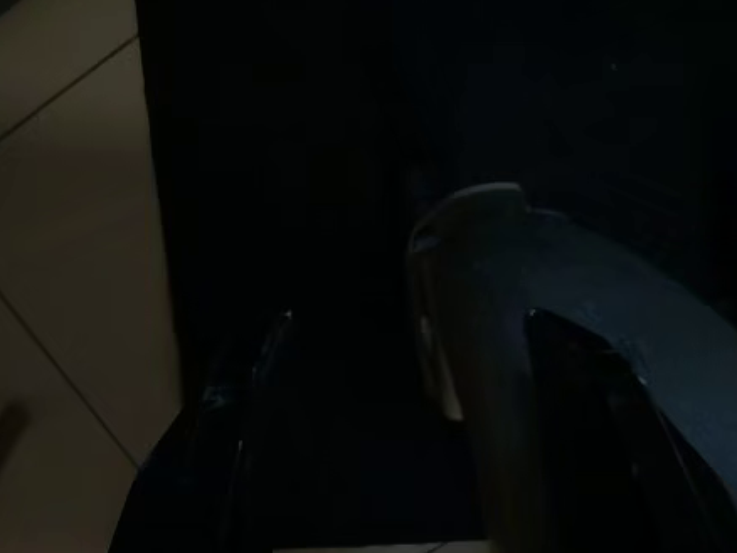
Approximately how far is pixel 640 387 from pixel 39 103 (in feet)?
1.786

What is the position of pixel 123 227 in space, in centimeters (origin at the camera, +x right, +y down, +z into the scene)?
(-19.9, -4.0, 54.5)

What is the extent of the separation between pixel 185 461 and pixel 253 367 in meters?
0.017

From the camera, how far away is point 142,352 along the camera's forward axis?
1.885 feet

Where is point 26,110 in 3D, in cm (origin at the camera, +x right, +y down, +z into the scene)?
(-27.0, -13.2, 52.1)

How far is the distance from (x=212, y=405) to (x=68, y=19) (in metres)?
0.504

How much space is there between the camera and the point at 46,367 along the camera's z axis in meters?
0.581

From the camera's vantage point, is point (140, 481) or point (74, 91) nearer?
point (140, 481)

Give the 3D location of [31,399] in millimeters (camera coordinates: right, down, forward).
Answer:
(-296, 108, 588)

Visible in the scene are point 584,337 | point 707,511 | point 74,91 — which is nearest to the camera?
point 707,511

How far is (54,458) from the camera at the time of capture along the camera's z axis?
0.601 metres

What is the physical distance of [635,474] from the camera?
7.5 cm

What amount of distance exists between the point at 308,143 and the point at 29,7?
23.2cm

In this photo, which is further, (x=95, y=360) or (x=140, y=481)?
(x=95, y=360)

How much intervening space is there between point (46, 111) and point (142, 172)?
0.088 m

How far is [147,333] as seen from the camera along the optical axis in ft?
1.869

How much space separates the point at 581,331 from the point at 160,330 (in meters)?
0.513

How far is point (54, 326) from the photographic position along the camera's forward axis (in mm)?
571

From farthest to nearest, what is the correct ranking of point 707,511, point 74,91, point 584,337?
point 74,91
point 584,337
point 707,511

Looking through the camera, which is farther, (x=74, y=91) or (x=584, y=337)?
(x=74, y=91)

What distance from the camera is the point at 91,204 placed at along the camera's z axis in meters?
0.541

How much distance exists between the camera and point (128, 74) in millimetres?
508

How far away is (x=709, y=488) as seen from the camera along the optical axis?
0.073 metres
